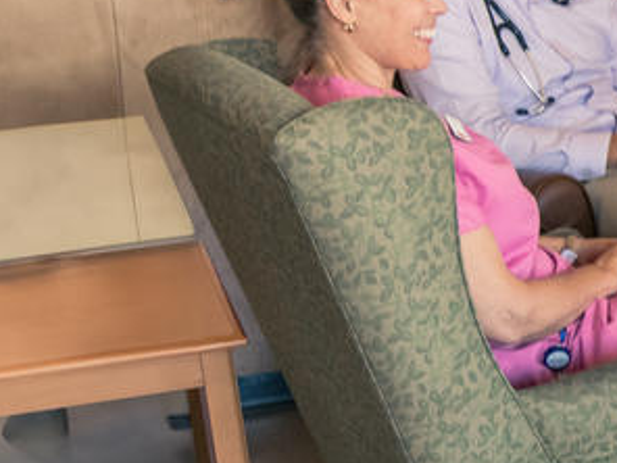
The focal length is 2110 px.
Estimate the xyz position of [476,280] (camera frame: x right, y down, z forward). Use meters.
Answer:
(0.21, 0.06, 2.63)

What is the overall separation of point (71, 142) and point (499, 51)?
809 millimetres

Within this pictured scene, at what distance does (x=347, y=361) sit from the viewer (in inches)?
97.9

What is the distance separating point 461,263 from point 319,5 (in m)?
0.58

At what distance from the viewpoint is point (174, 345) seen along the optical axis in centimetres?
290

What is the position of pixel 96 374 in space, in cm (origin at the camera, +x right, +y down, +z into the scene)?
(-27, 19, 291)

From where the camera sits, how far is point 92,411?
4.62 metres

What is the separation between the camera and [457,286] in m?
2.39

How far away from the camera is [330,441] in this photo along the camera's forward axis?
2.82 meters

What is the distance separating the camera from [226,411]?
9.84 ft

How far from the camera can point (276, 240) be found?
2487mm

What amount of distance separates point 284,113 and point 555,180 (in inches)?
59.2

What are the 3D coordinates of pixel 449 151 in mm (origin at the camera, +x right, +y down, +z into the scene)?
(155, -89, 2351)

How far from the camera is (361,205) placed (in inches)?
90.8
